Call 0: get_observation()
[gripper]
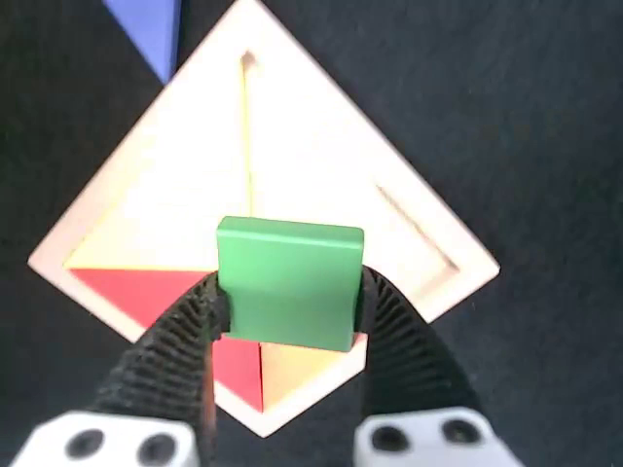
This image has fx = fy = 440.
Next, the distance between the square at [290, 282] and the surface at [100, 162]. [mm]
88

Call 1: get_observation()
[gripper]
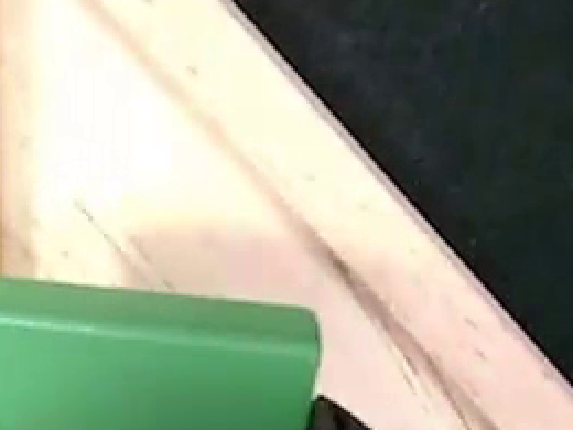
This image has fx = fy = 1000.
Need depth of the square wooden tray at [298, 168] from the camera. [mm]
130

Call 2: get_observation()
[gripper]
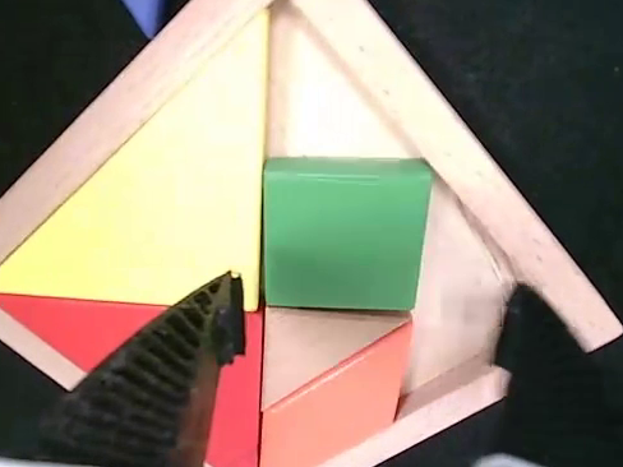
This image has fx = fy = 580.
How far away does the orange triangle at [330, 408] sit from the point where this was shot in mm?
163

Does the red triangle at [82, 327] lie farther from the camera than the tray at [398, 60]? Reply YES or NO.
YES

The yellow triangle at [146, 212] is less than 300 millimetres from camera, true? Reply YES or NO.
YES

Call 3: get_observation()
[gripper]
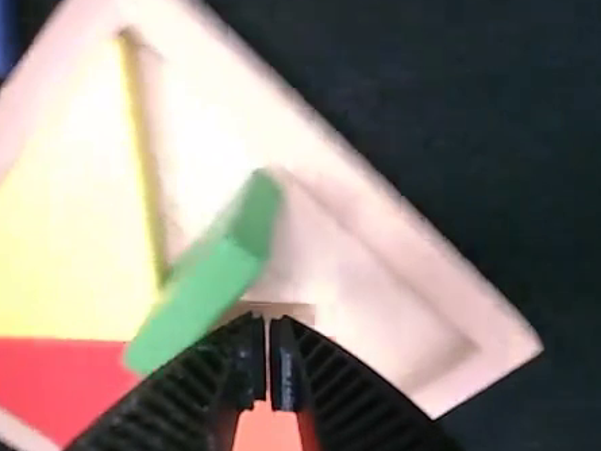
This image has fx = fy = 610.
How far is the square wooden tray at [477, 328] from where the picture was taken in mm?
144

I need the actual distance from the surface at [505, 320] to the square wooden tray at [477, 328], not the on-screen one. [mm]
7

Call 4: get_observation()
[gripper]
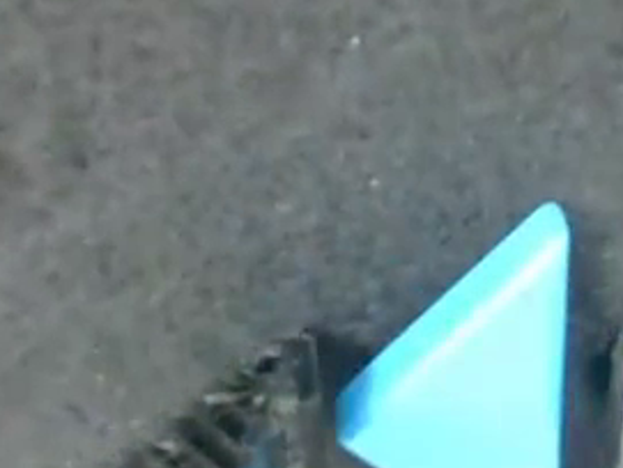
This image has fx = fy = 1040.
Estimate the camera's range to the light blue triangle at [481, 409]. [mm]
115

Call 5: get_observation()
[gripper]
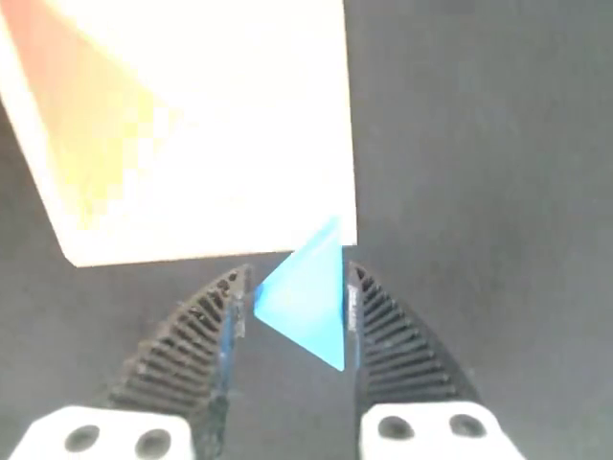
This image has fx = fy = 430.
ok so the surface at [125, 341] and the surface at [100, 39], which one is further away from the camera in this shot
surface at [125, 341]

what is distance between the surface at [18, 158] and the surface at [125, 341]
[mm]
98

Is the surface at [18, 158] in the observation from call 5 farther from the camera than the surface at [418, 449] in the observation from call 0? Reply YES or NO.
YES

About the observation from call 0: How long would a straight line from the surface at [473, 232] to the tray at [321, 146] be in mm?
66

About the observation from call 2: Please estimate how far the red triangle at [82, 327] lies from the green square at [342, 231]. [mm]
74

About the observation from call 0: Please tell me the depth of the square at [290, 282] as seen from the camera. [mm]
117

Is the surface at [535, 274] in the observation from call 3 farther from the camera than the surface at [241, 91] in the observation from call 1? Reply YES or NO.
YES

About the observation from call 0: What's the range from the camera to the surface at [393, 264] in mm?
170

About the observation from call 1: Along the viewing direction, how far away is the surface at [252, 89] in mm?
125

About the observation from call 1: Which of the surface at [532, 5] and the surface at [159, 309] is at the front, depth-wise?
surface at [159, 309]

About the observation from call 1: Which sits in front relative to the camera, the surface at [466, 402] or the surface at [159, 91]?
surface at [159, 91]

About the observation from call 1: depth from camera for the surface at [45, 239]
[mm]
133

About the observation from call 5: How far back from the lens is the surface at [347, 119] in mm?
173

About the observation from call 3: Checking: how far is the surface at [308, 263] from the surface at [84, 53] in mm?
66

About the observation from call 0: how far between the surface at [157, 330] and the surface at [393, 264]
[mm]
96

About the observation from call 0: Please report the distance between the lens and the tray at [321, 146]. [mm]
151

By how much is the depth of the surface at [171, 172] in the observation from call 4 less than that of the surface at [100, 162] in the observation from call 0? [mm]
47

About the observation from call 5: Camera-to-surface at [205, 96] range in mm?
165

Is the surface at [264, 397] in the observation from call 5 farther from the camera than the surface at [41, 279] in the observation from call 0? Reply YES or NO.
YES

